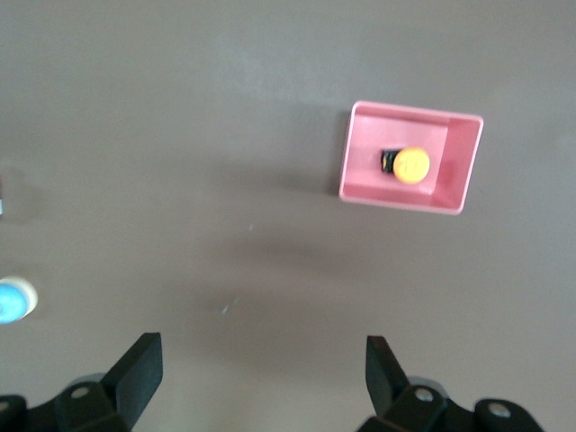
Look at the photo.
On a crowded shelf, which would be harder to squeeze into a gap, the pink bin at pixel (448, 135) or the yellow button at pixel (412, 161)? Return JSON. Answer: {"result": "the pink bin"}
Suppose the length of the yellow button at pixel (412, 161) minus the length of the pink bin at pixel (448, 135) came out below zero. Must something have gone wrong? Return JSON. Answer: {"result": "no"}
Suppose the image were accidentally flipped left-to-right. On which side of centre would the pink bin at pixel (448, 135) then be, right or left? Return JSON. Answer: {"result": "left"}
Is the pink bin at pixel (448, 135) more or less of a hazard to an arm working on the left side of the view than to one on the right? Return JSON. Answer: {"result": "less"}
